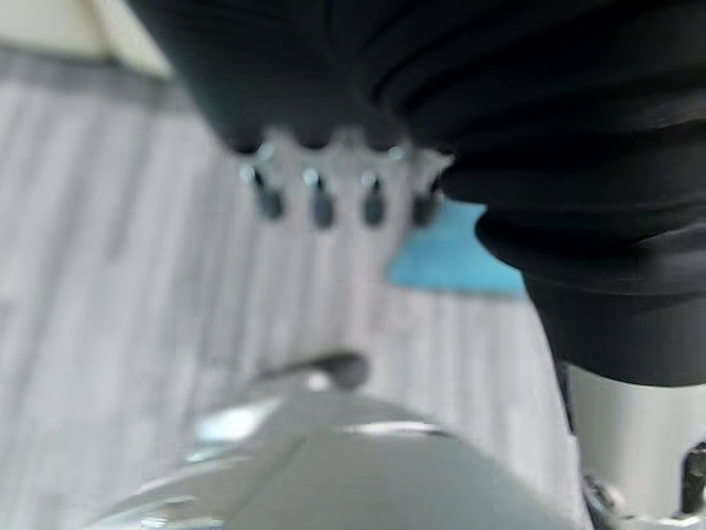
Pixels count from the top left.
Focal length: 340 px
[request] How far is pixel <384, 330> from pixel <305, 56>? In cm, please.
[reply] 52.0 centimeters
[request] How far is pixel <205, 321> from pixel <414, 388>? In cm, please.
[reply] 35.4 centimeters
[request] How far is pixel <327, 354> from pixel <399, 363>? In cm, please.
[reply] 12.2 centimeters
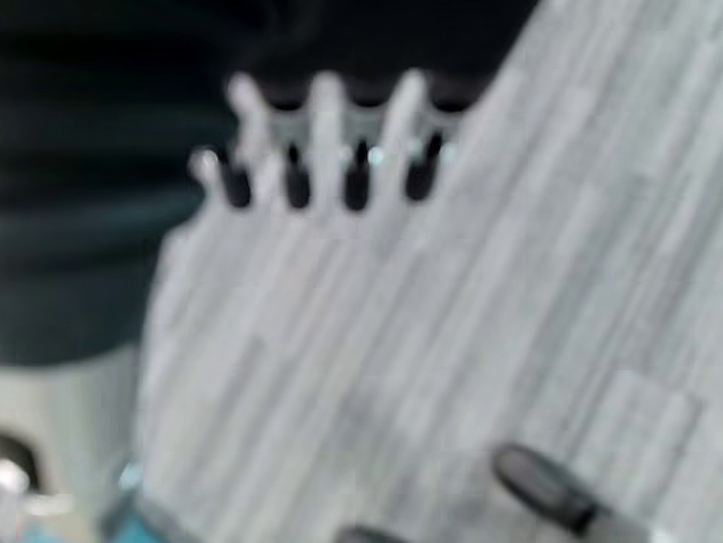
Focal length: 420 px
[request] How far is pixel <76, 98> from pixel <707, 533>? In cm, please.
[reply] 67.0 centimeters
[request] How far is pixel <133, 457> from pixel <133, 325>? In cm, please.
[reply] 9.7 centimeters
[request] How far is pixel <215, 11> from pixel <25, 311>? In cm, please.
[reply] 6.6 centimeters
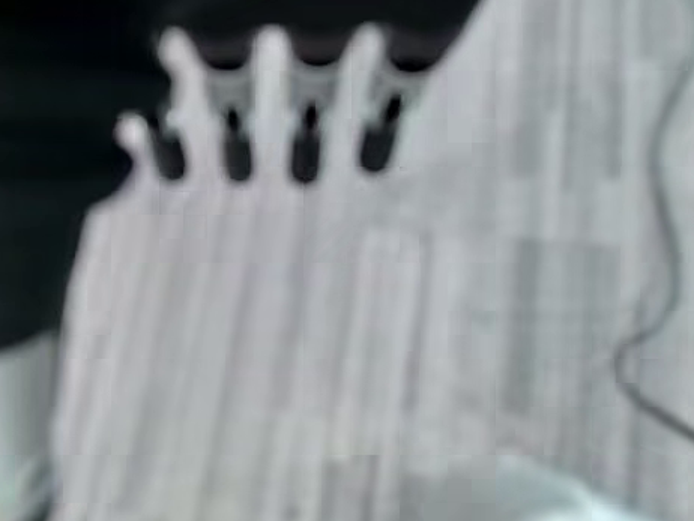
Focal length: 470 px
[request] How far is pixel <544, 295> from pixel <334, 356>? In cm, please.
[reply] 26.0 centimeters
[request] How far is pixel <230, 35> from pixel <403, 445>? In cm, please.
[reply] 56.6 centimeters
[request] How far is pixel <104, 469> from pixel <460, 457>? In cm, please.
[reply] 46.0 centimeters
